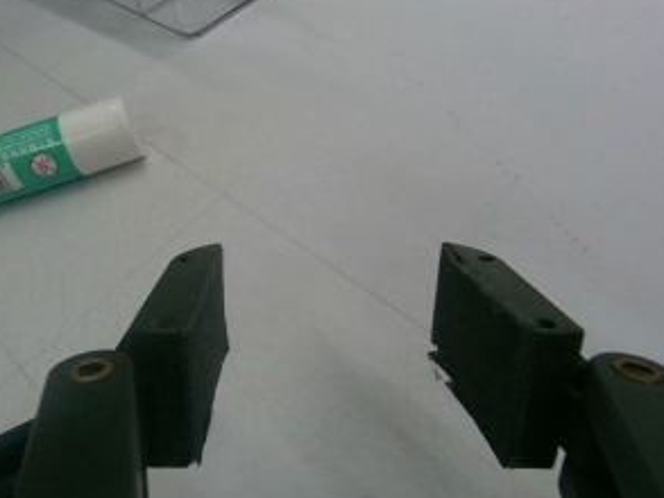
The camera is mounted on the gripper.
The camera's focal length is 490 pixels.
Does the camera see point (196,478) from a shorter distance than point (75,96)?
Yes.
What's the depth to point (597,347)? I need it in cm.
14.9
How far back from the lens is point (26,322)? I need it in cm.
15.9
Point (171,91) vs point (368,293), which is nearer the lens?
point (368,293)
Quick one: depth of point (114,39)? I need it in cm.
25.6
